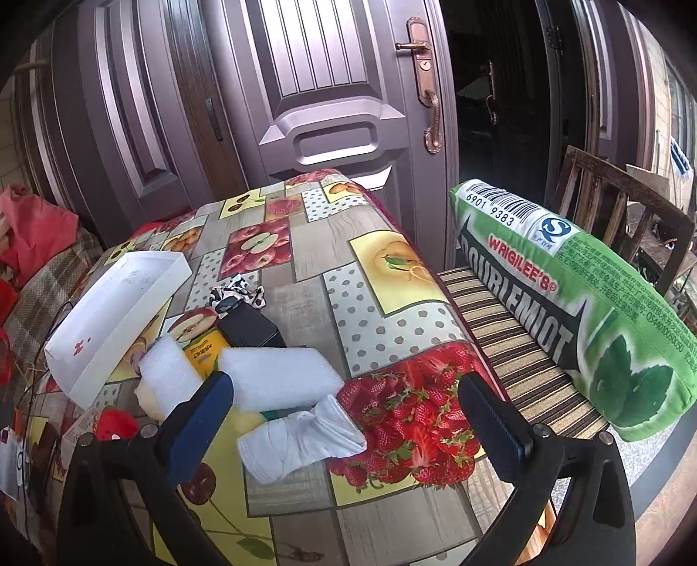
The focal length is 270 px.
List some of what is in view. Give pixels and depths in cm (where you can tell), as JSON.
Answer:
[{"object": "green pillow", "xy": [579, 296]}, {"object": "rolled white sock", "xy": [300, 436], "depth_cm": 15.8}]

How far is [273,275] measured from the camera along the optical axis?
35.8 centimetres

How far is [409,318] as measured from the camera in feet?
0.829

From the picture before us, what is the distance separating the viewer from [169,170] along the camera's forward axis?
750 mm

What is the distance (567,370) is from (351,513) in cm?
39.7

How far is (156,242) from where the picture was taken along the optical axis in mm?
549

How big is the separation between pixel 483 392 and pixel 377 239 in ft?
0.986

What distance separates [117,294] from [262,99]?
2.357 ft

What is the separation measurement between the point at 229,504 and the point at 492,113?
2355mm

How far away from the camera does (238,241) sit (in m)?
0.448

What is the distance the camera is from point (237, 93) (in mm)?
633

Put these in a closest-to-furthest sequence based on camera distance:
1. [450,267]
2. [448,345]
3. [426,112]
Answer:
[448,345]
[426,112]
[450,267]

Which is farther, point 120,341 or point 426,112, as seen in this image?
point 426,112

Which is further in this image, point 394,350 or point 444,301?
point 444,301

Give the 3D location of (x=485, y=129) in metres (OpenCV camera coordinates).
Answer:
(1.130, -1.345, 1.658)

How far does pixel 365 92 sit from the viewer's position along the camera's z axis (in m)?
0.708

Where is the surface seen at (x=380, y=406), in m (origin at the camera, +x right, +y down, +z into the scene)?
(0.027, 0.086, 0.194)

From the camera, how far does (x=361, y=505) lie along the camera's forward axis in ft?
0.454
